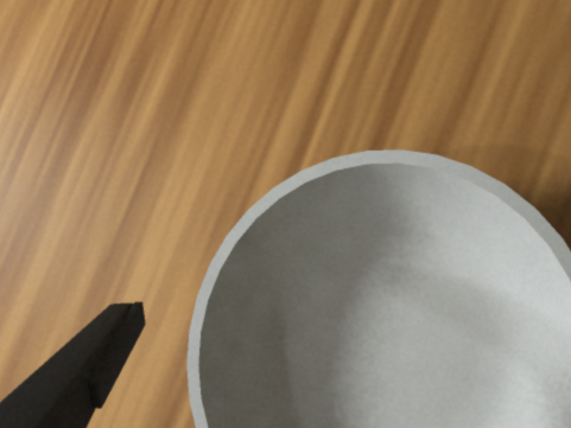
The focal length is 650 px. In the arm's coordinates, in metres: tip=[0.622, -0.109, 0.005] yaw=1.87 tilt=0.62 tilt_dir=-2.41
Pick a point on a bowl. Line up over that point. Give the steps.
Bowl: pixel (394, 330)
Where the gripper would land if lowered straight down: (395, 311)
Gap right in the image ≈ 0.000 m
Gap up in the image ≈ -0.004 m
Image right, in the arm's axes = (cos(yaw), sin(yaw)) = (cos(1.87), sin(1.87)) = (-0.295, 0.956)
Image up, in the arm's axes = (-sin(yaw), cos(yaw)) = (-0.956, -0.295)
Move = gap right * image right + gap up * image up = 0.000 * (-0.295, 0.956) + (-0.004) * (-0.956, -0.295) = (0.004, 0.001) m
Goal = tip + move = (0.622, -0.109) + (0.004, 0.001) = (0.626, -0.108) m
Distance to move = sqrt(0.004^2 + 0.001^2) = 0.004 m
Lined up already (within 0.02 m)? 0.004 < 0.02, so yes
